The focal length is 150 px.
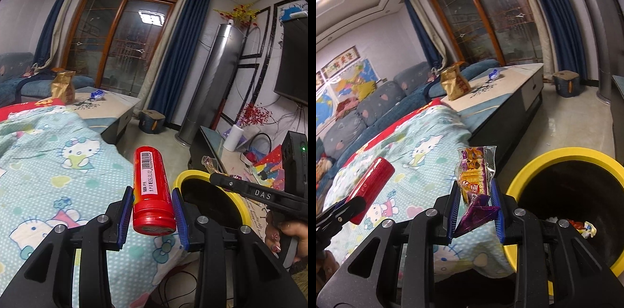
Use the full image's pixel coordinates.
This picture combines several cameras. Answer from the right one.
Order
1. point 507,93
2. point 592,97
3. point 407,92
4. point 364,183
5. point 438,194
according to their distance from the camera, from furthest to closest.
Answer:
point 407,92, point 592,97, point 507,93, point 438,194, point 364,183

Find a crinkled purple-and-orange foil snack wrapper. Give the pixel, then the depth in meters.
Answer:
(475,180), 0.118 meters

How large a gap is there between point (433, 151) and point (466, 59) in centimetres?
279.0

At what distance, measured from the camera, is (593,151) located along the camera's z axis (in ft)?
0.712

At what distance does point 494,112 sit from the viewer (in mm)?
702

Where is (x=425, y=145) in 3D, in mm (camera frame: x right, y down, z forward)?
(-116, -22, 365)

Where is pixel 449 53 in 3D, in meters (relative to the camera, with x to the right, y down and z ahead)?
(-0.409, -1.901, 2.278)

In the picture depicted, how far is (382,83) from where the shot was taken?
2402 millimetres

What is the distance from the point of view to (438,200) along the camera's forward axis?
3.68 inches

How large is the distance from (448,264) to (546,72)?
204.2 centimetres

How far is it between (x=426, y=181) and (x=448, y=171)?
0.048 m

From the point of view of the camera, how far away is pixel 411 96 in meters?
2.158

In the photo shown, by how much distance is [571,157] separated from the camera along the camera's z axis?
240 mm

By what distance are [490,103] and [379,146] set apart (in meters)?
0.598

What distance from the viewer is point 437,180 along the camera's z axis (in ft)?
0.845

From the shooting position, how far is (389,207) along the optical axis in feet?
0.827

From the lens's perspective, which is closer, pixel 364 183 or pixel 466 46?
pixel 364 183

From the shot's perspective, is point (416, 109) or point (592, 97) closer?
point (592, 97)
